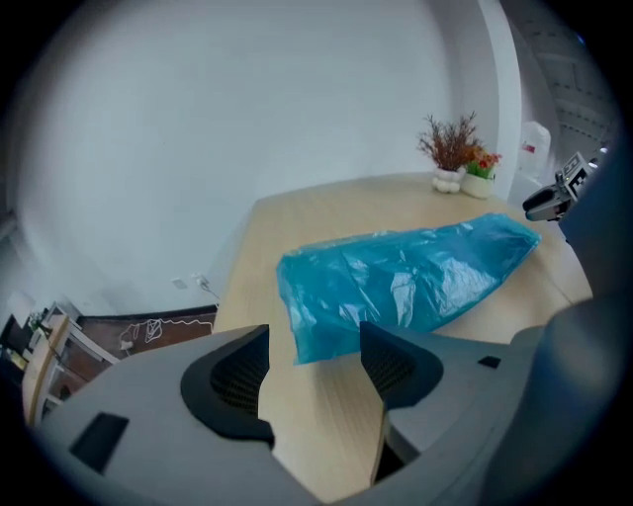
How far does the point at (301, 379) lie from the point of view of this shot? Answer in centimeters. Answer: 12.6 cm or so.
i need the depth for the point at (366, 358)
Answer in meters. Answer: About 0.079 m from the camera.
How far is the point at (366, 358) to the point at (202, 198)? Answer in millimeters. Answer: It comes to 786 mm.
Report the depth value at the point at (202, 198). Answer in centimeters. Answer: It's 56.1 cm away.
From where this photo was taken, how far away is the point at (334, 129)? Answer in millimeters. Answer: 525 mm from the camera.
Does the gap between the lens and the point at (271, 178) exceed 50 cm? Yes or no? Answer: yes
